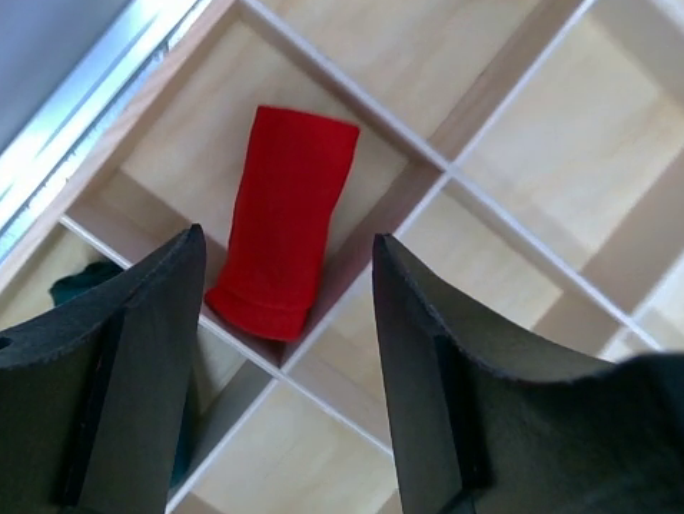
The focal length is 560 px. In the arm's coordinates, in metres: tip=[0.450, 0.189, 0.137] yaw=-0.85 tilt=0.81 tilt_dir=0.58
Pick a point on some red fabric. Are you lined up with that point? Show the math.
Red fabric: at (301, 152)
Spot straight below the gripper: (268, 205)
Gap right in the picture ~ 0.012 m
Gap up in the picture ~ 0.021 m
Picture right, in the arm's axes = (cos(yaw), sin(yaw)) = (cos(-0.85), sin(-0.85)) = (0.660, -0.751)
Picture up, in the arm's axes = (-sin(yaw), cos(yaw)) = (0.751, 0.660)
Move = gap right * picture right + gap up * picture up = 0.012 * (0.660, -0.751) + 0.021 * (0.751, 0.660) = (0.024, 0.005) m
Target = tip + move = (0.450, 0.189) + (0.024, 0.005) = (0.474, 0.194) m
Length of the move = sqrt(0.024**2 + 0.005**2) = 0.025 m
Lined up (within 0.02 m)? 0.025 >= 0.02, so no
